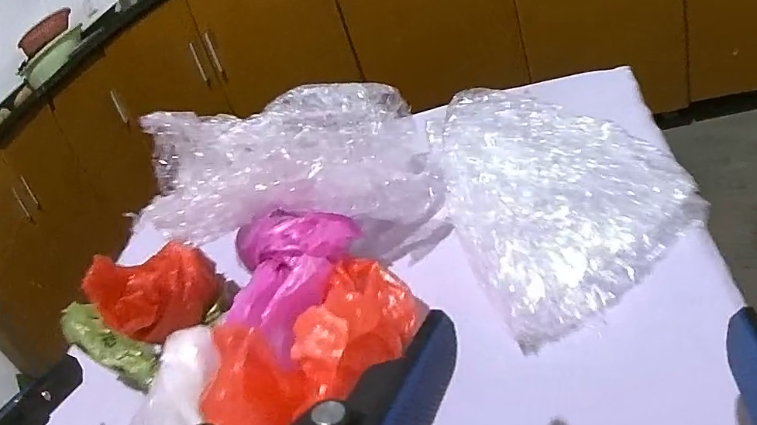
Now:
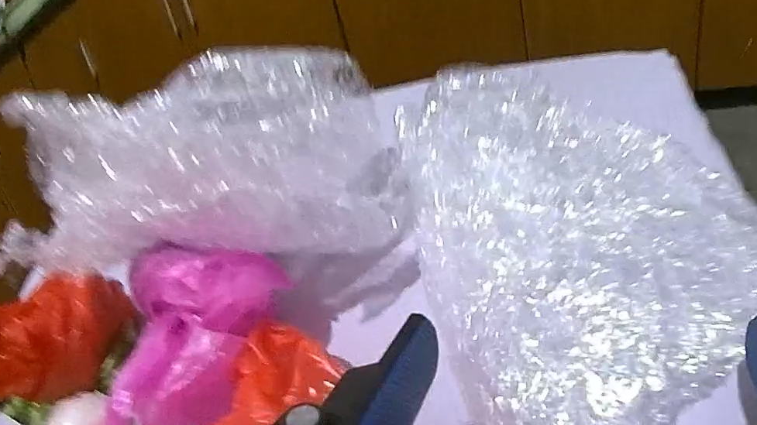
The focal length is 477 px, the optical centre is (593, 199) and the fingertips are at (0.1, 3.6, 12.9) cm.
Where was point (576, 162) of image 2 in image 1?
[549, 143]
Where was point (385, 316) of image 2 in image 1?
[427, 258]
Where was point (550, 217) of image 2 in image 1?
[531, 175]
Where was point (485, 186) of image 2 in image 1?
[490, 161]
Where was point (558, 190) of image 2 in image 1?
[536, 159]
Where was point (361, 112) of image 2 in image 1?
[404, 125]
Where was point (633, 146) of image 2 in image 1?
[588, 130]
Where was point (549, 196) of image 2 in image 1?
[531, 163]
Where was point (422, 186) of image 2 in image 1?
[450, 165]
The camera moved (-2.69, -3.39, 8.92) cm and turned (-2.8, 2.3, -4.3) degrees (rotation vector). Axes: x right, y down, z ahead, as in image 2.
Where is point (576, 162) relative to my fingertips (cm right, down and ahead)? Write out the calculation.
Same point in image 1: (549, 143)
Lens distortion: small
With the camera's turn undone = (549, 143) rotated by (2.8, -2.3, 4.3) degrees = (534, 115)
Shift in y = 115 - 162 = -47 px
Pixels from centre = 115 - 199 = -84 px
Depth = (focal length * move down - pixels from centre * move ahead) / shift = (477 * (-3.39) - (-84) * 8.92) / (-47) = (-1617.03 - (-749.28)) / (-47) = -867.75 / (-47) = 18.5 cm
Right of the camera = (x - centre x) * depth / focal length = (576 - 593) * 18.5 / 477 = -0.7 cm
Down from the camera = (y - centre y) * depth / focal length = (162 - 199) * 18.5 / 477 = -1.4 cm
Offset = (right, down, depth) - fingertips = (-0.7, -1.4, 18.5) - (0.1, 3.6, 12.9) = (-0.8, -5.0, 5.6) cm
Between the fingers? no
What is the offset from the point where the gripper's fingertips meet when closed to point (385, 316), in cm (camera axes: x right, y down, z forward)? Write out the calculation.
Same point in image 1: (427, 258)
Lens distortion: too large to triangulate
Depth by eye: about 17.4 cm
Right of the camera: about -8.3 cm
Down from the camera: about 4.7 cm
Offset = (right, down, depth) - fingertips = (-8.3, 4.7, 17.4) - (0.1, 3.6, 12.9) = (-8.4, 1.1, 4.5) cm
Between the fingers? no
